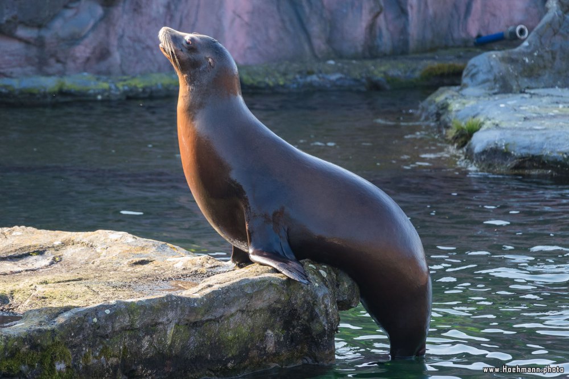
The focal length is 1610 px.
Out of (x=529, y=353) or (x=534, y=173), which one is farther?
(x=534, y=173)

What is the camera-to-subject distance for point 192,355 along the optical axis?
291 inches

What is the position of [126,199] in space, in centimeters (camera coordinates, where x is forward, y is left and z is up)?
(1784, 176, -11)

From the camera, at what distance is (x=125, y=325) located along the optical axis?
695cm

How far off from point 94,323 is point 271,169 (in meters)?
2.19

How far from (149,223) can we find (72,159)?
6.75 m

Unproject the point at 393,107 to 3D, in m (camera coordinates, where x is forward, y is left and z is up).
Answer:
(32.53, -2.20, 1.66)

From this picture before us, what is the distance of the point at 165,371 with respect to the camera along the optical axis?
23.8 ft

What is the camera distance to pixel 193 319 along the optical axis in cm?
730

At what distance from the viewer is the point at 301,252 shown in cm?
869

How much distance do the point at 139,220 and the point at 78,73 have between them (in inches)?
734

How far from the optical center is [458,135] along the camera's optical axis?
24.2m

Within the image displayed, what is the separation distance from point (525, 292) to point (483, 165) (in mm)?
9771

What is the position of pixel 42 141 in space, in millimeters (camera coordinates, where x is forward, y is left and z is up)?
(24937, 3744, 750)

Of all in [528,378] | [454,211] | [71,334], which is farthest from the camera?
[454,211]

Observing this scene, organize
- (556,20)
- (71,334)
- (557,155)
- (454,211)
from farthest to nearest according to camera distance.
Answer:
(556,20) → (557,155) → (454,211) → (71,334)

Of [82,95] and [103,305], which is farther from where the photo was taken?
[82,95]

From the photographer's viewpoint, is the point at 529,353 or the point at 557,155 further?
the point at 557,155

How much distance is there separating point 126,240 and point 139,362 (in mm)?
3440

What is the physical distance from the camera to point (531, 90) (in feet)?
93.9

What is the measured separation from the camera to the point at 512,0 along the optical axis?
1777 inches

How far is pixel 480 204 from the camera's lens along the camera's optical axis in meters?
17.2

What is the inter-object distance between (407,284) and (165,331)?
79.6 inches
